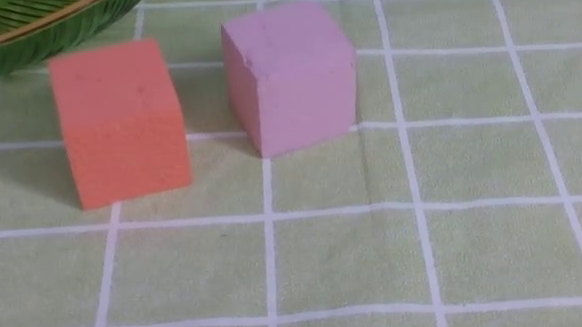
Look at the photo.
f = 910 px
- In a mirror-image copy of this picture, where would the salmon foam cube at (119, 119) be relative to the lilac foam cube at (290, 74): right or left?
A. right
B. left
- A
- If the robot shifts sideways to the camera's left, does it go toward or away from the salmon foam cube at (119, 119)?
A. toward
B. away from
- A
